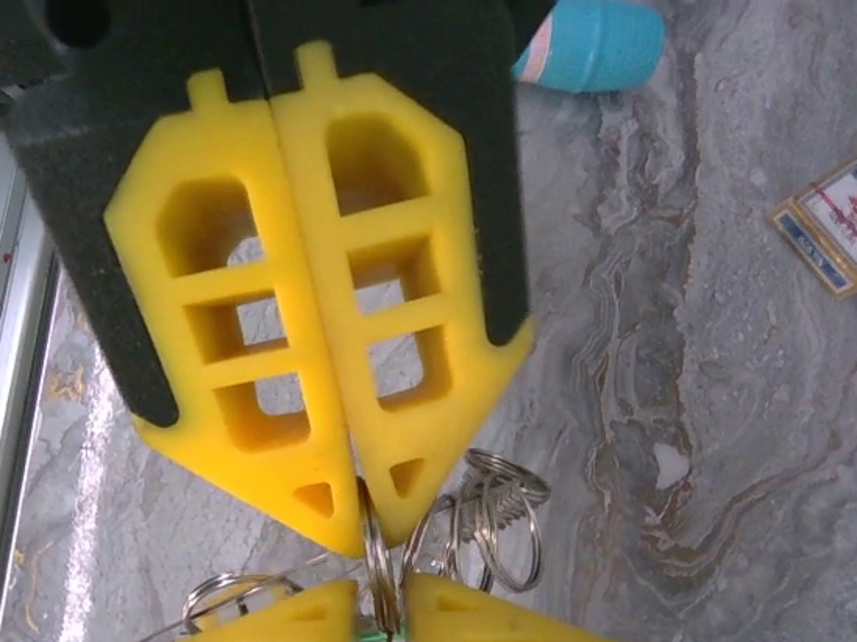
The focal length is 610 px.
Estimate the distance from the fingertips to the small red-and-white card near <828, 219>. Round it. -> That's about 35 centimetres.
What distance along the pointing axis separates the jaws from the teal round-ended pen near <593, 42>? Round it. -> 28 centimetres more.
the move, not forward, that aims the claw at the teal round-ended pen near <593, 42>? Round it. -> That's 11 centimetres right and 9 centimetres up.
